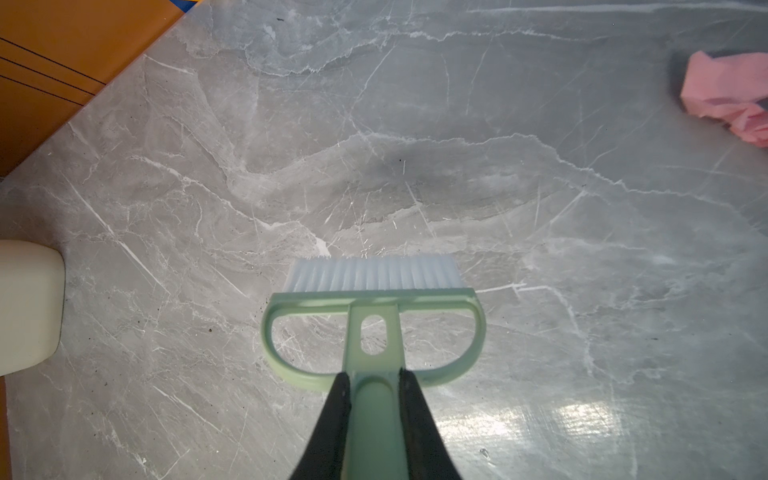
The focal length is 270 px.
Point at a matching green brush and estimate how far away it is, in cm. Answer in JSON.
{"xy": [374, 417], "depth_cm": 7.3}
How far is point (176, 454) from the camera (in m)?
0.326
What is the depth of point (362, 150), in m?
0.252
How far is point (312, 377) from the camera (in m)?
0.108
